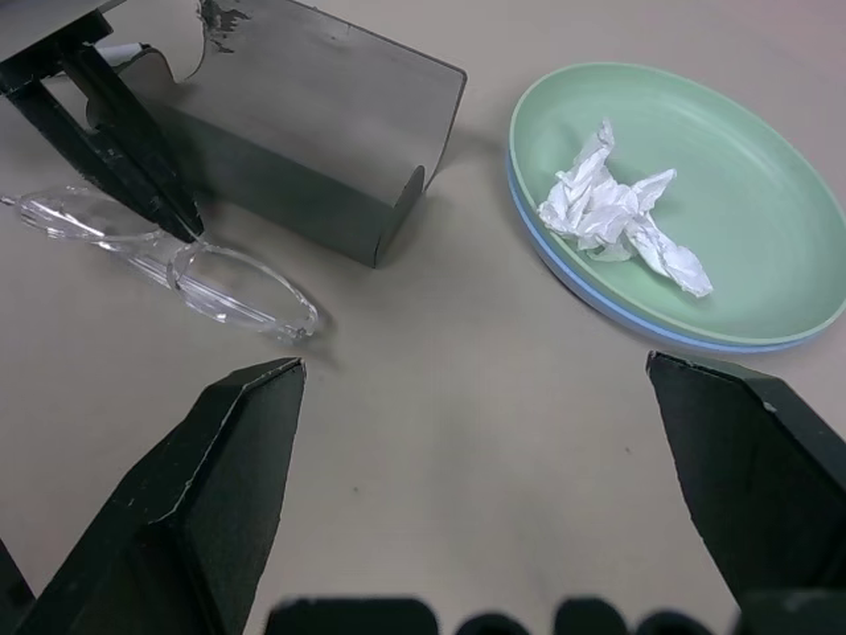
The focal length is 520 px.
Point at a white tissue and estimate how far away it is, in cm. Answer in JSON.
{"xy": [598, 212], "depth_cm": 25.6}
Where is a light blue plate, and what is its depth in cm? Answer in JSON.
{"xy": [565, 274], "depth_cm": 24.3}
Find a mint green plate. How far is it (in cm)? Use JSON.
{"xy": [747, 204], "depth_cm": 30.3}
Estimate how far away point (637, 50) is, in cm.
37.7
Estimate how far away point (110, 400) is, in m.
0.200
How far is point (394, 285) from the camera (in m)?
0.242
